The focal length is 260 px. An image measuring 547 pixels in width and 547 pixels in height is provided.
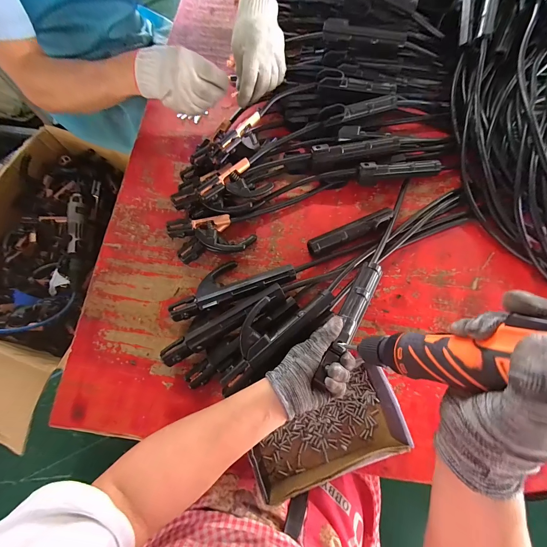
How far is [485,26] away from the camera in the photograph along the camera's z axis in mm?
482

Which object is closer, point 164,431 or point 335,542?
point 164,431

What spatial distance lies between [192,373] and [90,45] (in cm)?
64.2

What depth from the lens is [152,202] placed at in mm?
477

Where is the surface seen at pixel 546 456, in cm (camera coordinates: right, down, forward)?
(15.2, 10.2, 14.9)

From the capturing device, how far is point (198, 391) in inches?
15.67

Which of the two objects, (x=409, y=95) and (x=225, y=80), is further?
(x=409, y=95)

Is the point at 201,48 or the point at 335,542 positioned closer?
the point at 335,542

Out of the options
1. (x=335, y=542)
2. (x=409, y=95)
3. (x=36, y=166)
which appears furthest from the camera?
(x=36, y=166)

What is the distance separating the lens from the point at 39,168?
1.991 feet

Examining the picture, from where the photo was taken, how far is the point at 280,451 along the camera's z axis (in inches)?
14.60

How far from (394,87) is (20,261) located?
2.971 ft

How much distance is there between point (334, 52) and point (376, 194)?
283 millimetres

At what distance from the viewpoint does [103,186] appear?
2.107ft

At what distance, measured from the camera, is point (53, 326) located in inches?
22.91

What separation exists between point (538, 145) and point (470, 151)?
91 millimetres

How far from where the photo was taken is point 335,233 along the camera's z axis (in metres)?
0.444

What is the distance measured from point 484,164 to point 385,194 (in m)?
0.162

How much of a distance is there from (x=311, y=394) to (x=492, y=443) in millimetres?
185

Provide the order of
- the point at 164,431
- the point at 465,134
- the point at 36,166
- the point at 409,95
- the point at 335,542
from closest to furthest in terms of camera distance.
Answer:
the point at 164,431, the point at 335,542, the point at 465,134, the point at 409,95, the point at 36,166

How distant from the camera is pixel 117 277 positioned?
0.442m

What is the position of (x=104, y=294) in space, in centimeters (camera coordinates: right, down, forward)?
(-28.2, 3.5, 43.5)

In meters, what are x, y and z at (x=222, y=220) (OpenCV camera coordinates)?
(-0.086, -0.087, 0.444)
